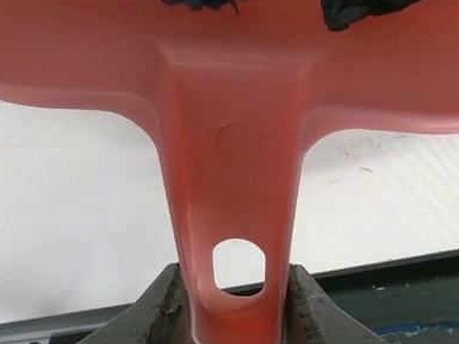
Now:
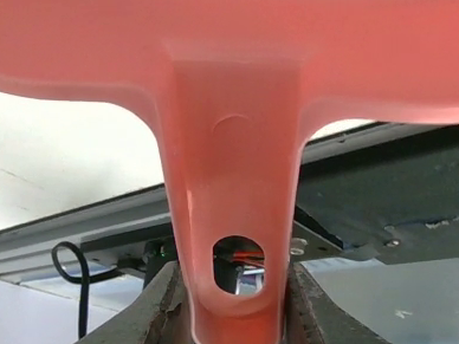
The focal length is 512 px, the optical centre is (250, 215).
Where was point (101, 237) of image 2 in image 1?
[68, 333]
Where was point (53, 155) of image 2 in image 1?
[27, 288]
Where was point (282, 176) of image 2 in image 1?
moved
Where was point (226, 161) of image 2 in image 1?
moved
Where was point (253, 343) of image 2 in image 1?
moved
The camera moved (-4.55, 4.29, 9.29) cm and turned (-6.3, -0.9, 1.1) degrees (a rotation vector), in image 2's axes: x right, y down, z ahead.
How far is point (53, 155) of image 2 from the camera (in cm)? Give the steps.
Match in image 1: (27, 288)
Lens distortion: small
With the camera's turn undone = (27, 288) rotated by (6.3, 0.9, -1.1) degrees = (40, 235)
Parallax in y = 235 - 155 = 80 px
Pixels from centre = 235 - 215 = 20 px
Depth = (focal length × move down - pixels from centre × move ahead) / parallax = (512 × 4.29 - 20 × 9.29) / 80 = (2196.48 - 185.8) / 80 = 2010.68 / 80 = 25.1 cm
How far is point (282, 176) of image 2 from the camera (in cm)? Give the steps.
Match in image 1: it moved, so can't triangulate
Depth ≈ 9.3 cm
